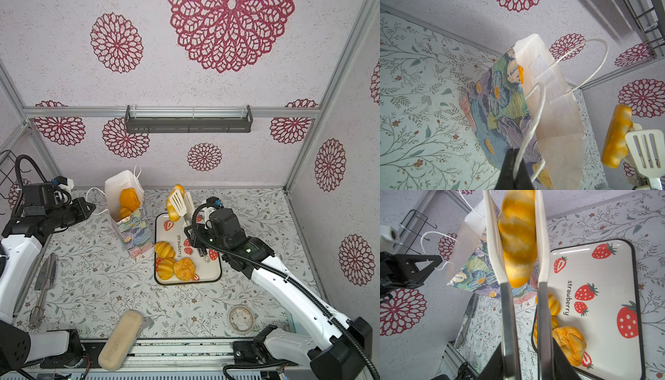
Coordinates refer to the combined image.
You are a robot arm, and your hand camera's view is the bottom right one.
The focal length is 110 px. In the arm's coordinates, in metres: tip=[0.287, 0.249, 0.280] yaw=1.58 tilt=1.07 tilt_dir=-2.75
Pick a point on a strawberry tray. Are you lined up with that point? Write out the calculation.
Strawberry tray: at (608, 288)
Going straight down, the gripper lands at: (578, 342)
Error right in the picture ~ 0.096 m
Error up in the picture ~ 0.123 m
Picture right, in the arm's axes = (cos(yaw), sin(yaw)) = (cos(1.58), sin(1.58)) = (-0.009, 1.000)
Picture up, in the arm's axes = (-sin(yaw), cos(yaw)) = (-1.000, -0.009)
Move = error right * picture right + error up * picture up = 0.096 * (-0.009, 1.000) + 0.123 * (-1.000, -0.009) = (-0.124, 0.095) m
Goal = tip + move = (0.287, 0.249) + (-0.124, 0.095) = (0.163, 0.344) m
Length of the move = sqrt((-0.124)**2 + 0.095**2) = 0.156 m
Lined up (within 0.02 m)? 0.156 >= 0.02, so no
